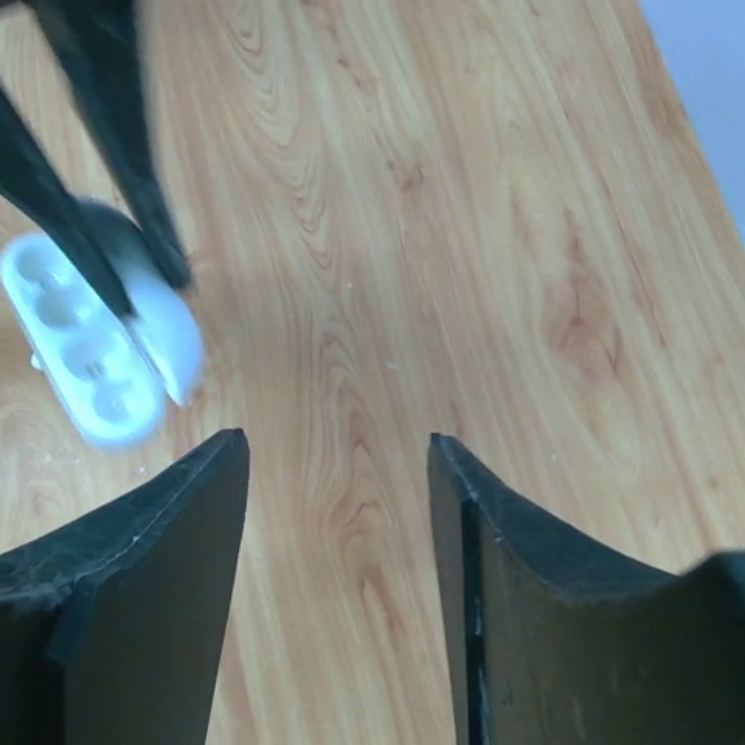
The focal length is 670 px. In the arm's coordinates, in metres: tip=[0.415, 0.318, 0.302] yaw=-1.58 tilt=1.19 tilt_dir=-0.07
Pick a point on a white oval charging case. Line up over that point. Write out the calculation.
White oval charging case: pixel (120, 365)
Where the gripper would land: (290, 534)
Offset right in the picture ≈ -0.055 m
Offset up in the picture ≈ 0.027 m
Picture right, in the arm's axes = (cos(yaw), sin(yaw)) = (cos(-1.58), sin(-1.58)) = (-0.009, -1.000)
Picture up, in the arm's axes = (-sin(yaw), cos(yaw)) = (1.000, -0.009)
Move = offset right · picture right + offset up · picture up = -0.055 · (-0.009, -1.000) + 0.027 · (1.000, -0.009) = (0.027, 0.055) m
New position = tip + move = (0.415, 0.318) + (0.027, 0.055) = (0.442, 0.373) m
Length of the move = √(0.027² + 0.055²) = 0.061 m
Lined up already (within 0.02 m)? 0.061 ≥ 0.02, so no
